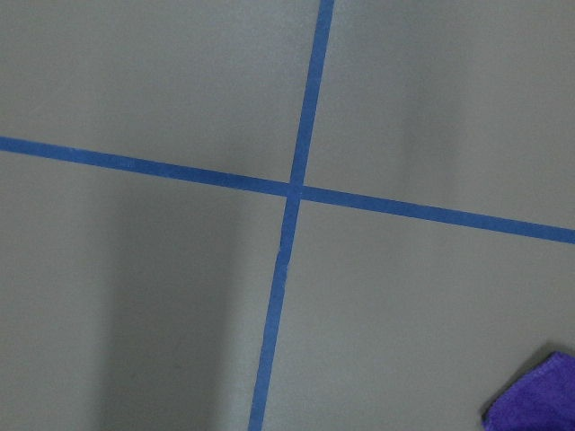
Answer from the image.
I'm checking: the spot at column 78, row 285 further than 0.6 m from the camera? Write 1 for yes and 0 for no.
0

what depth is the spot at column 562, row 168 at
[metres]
0.299 m

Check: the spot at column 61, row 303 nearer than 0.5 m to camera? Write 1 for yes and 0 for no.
1

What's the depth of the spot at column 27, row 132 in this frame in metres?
0.298 m

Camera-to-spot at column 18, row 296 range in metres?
0.302 m

